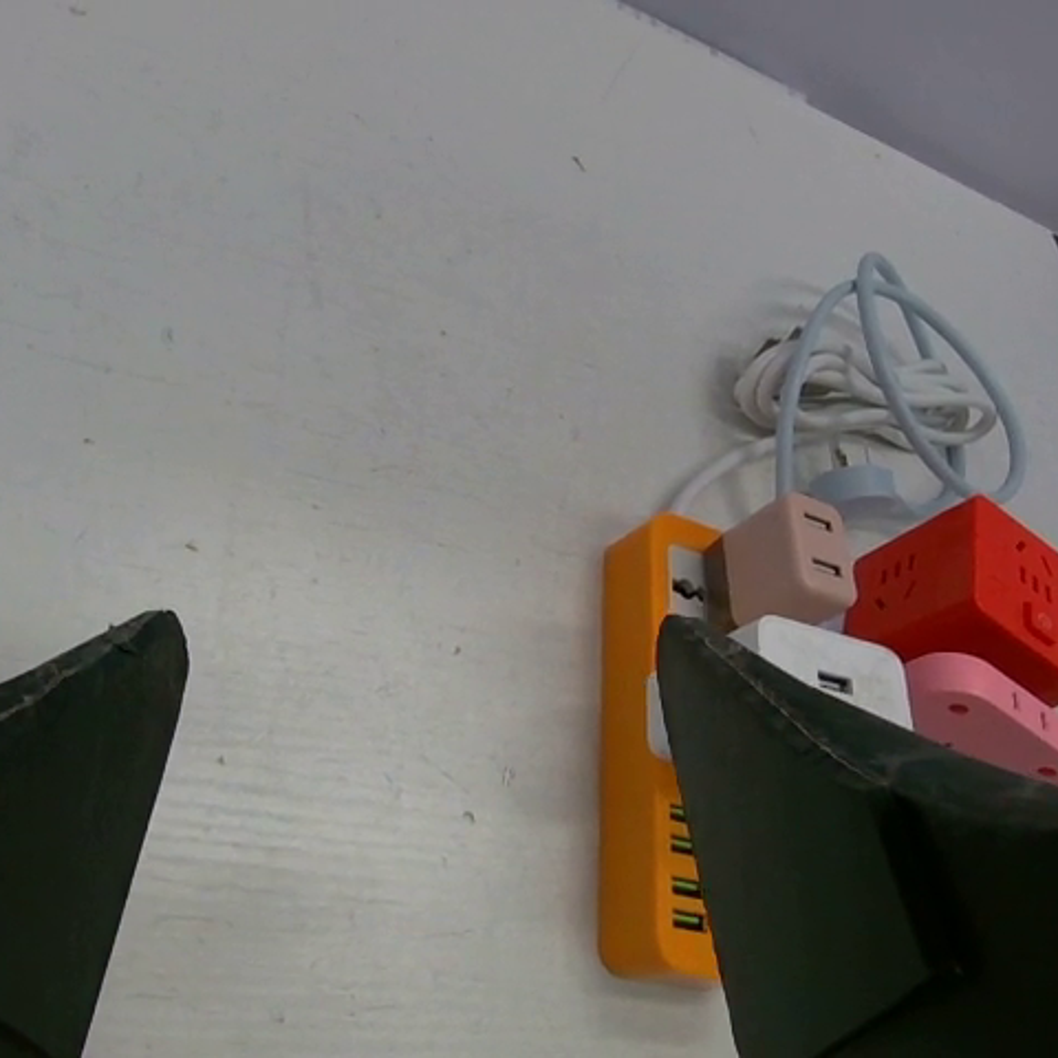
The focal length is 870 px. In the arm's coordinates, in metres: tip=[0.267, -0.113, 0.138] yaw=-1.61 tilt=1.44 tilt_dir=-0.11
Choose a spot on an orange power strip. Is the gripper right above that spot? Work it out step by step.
Orange power strip: at (653, 926)
Where the gripper would land: (235, 797)
Gap right in the picture ≈ 0.121 m
Gap up in the picture ≈ -0.030 m
Picture right, in the arm's axes = (cos(yaw), sin(yaw)) = (cos(-1.61), sin(-1.61)) = (-0.039, -0.999)
Picture up, in the arm's axes = (-sin(yaw), cos(yaw)) = (0.999, -0.039)
Move = gap right × picture right + gap up × picture up = 0.121 × (-0.039, -0.999) + (-0.030) × (0.999, -0.039) = (-0.035, -0.120) m
Goal = tip + move = (0.267, -0.113) + (-0.035, -0.120) = (0.232, -0.233) m
Distance to move = √((-0.035)² + (-0.120)²) = 0.125 m
Lined up (within 0.02 m)? 0.125 ≥ 0.02, so no
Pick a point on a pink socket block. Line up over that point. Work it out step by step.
Pink socket block: at (973, 710)
Where the gripper would land: (235, 797)
Gap right in the picture ≈ 0.213 m
Gap up in the picture ≈ 0.031 m
Picture right, in the arm's axes = (cos(yaw), sin(yaw)) = (cos(-1.61), sin(-1.61)) = (-0.039, -0.999)
Picture up, in the arm's axes = (-sin(yaw), cos(yaw)) = (0.999, -0.039)
Move = gap right × picture right + gap up × picture up = 0.213 × (-0.039, -0.999) + 0.031 × (0.999, -0.039) = (0.023, -0.214) m
Goal = tip + move = (0.267, -0.113) + (0.023, -0.214) = (0.290, -0.327) m
Distance to move = √(0.023² + (-0.214)²) = 0.215 m
Already lined up (within 0.02 m)? 0.215 ≥ 0.02, so no
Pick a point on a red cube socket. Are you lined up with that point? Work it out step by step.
Red cube socket: at (966, 583)
Where the gripper would land: (235, 797)
Gap right in the picture ≈ 0.220 m
Gap up in the picture ≈ 0.077 m
Picture right, in the arm's axes = (cos(yaw), sin(yaw)) = (cos(-1.61), sin(-1.61)) = (-0.039, -0.999)
Picture up, in the arm's axes = (-sin(yaw), cos(yaw)) = (0.999, -0.039)
Move = gap right × picture right + gap up × picture up = 0.220 × (-0.039, -0.999) + 0.077 × (0.999, -0.039) = (0.068, -0.223) m
Goal = tip + move = (0.267, -0.113) + (0.068, -0.223) = (0.335, -0.336) m
Distance to move = √(0.068² + (-0.223)²) = 0.233 m
Lined up (within 0.02 m)? 0.233 ≥ 0.02, so no
